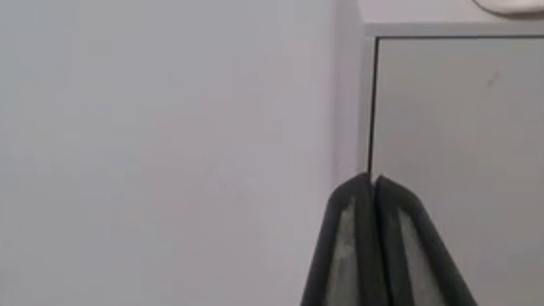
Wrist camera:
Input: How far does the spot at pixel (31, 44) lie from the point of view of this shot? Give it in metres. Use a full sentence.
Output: The distance between the lens and the spot at pixel (31, 44) is 0.654 m.
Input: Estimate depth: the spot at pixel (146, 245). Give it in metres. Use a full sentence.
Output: Relative to the camera, the spot at pixel (146, 245) sits at a depth of 0.794 m.
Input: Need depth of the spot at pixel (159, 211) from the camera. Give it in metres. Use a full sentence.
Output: From the viewpoint of this photo, the spot at pixel (159, 211) is 0.763 m away.
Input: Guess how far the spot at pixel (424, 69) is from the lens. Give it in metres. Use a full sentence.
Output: Seen from the camera, the spot at pixel (424, 69) lies at a depth of 0.383 m.
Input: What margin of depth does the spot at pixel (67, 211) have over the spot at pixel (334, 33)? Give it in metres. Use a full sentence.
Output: The additional distance from the camera to the spot at pixel (67, 211), beyond the spot at pixel (334, 33), is 0.131 m.
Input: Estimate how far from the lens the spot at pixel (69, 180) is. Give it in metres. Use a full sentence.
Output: The camera depth at the spot at pixel (69, 180) is 0.741 m.
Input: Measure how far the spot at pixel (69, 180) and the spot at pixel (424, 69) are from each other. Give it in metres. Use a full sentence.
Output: The direct distance between the spot at pixel (69, 180) and the spot at pixel (424, 69) works out to 0.493 m.
